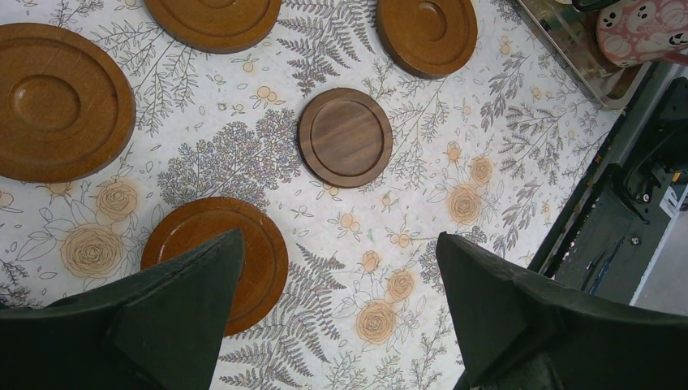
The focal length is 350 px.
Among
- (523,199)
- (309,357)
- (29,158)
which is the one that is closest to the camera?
(29,158)

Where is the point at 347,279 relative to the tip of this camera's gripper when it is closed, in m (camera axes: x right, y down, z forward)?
(0.004, 0.055, 0.167)

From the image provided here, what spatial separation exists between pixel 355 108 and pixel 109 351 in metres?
0.281

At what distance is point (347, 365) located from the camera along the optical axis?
315 mm

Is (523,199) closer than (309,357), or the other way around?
(309,357)

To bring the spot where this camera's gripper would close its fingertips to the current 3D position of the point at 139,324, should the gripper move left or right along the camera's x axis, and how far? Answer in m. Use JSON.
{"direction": "left", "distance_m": 0.041}

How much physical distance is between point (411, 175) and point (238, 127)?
166 millimetres

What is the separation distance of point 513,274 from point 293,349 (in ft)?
0.812

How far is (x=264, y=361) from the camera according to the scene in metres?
0.292

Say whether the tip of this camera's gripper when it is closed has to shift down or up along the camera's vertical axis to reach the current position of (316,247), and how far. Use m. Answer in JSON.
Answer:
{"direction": "down", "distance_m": 0.024}

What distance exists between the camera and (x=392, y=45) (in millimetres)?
323

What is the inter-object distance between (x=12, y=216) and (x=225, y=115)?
0.162m

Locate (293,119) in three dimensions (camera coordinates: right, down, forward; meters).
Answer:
(-0.046, -0.069, 0.304)

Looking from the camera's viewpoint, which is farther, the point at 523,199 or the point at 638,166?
the point at 638,166

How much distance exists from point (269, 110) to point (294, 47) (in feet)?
0.202

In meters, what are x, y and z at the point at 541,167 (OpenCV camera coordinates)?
(0.222, -0.035, 0.394)

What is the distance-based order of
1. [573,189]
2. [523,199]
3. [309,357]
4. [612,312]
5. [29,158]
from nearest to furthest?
[612,312]
[29,158]
[309,357]
[523,199]
[573,189]

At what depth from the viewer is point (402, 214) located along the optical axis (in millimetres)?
336

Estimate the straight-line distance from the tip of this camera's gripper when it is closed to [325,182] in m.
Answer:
0.162

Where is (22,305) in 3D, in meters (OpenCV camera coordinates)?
(-0.225, 0.074, 0.240)

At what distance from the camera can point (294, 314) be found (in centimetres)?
30.0

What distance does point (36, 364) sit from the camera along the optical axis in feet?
0.170

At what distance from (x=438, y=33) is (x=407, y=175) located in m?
0.146

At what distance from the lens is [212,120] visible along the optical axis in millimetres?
283

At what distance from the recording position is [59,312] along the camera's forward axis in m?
0.060

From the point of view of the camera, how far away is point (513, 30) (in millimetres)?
386

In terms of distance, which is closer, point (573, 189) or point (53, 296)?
point (53, 296)
